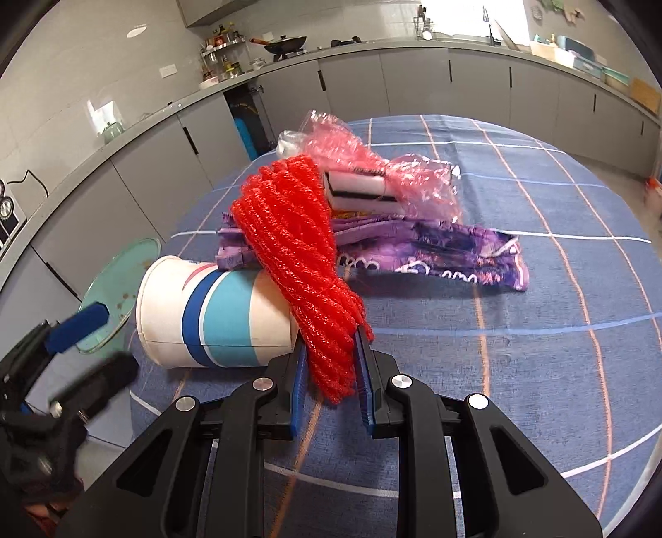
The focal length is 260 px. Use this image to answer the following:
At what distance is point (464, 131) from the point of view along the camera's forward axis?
30.5 centimetres

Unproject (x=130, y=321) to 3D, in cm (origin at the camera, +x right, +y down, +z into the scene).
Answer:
(-19.4, 4.9, 19.4)

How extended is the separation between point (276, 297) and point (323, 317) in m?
0.027

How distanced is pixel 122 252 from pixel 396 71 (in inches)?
64.58

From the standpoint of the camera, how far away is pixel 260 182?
9.5 cm

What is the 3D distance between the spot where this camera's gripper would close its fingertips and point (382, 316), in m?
0.042

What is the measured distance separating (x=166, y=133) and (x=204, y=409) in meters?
1.108

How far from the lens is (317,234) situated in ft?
0.322

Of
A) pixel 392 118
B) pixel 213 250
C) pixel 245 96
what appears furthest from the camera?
pixel 245 96

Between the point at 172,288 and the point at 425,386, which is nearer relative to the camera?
the point at 425,386

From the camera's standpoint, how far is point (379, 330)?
0.485 ft

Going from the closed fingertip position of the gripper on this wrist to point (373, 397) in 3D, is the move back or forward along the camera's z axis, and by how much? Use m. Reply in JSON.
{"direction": "back", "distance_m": 0.055}

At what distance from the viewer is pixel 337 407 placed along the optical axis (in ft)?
0.395

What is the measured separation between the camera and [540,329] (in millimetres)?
114

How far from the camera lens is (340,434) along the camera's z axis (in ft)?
0.360

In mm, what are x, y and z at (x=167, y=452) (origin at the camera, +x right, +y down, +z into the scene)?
(-41, 47, 44)

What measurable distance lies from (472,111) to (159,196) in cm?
180.6

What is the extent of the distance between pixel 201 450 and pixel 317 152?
15.7 centimetres

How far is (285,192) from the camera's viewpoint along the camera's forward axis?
0.093m

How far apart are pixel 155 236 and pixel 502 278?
40.19 inches

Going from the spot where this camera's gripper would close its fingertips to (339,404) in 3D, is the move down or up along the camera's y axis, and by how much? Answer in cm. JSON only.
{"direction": "down", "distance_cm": 3.3}

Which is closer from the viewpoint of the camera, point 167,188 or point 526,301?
point 526,301

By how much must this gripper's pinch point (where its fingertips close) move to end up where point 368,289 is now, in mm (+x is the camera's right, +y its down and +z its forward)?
(27, -24, 40)

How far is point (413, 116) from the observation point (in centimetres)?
37.0

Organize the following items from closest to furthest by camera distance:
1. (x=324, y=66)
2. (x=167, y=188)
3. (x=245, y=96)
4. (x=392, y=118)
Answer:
(x=392, y=118) < (x=167, y=188) < (x=324, y=66) < (x=245, y=96)

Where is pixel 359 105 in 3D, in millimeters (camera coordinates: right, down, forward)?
(209, -1079, 1398)

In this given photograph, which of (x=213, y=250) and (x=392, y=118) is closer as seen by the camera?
(x=213, y=250)
